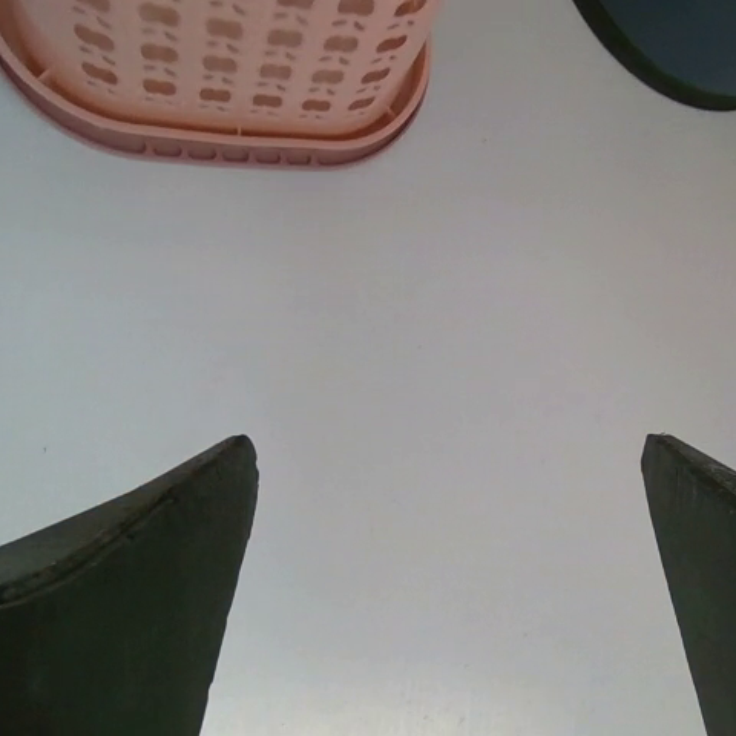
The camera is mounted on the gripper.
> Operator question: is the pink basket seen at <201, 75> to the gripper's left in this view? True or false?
true
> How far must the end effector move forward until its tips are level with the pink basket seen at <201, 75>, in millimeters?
182
